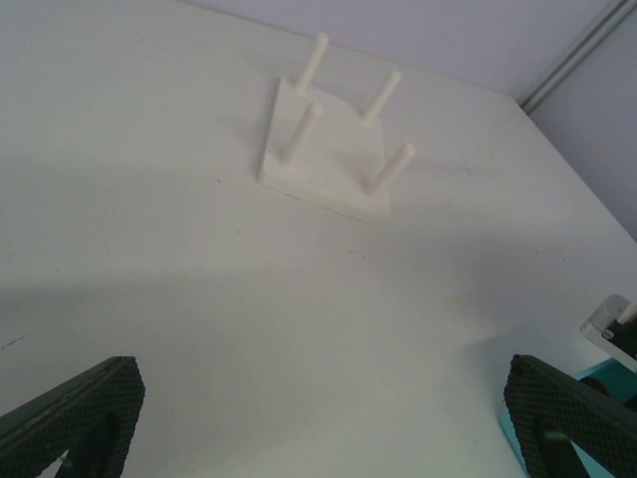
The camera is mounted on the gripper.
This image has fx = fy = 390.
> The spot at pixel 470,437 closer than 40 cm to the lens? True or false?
true
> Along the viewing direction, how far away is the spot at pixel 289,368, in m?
around 0.234 m
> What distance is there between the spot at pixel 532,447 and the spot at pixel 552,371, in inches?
around 0.7 in
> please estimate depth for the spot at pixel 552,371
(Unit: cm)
around 7.8 cm
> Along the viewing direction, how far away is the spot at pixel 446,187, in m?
around 0.439 m
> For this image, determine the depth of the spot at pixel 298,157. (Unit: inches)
around 12.4 in
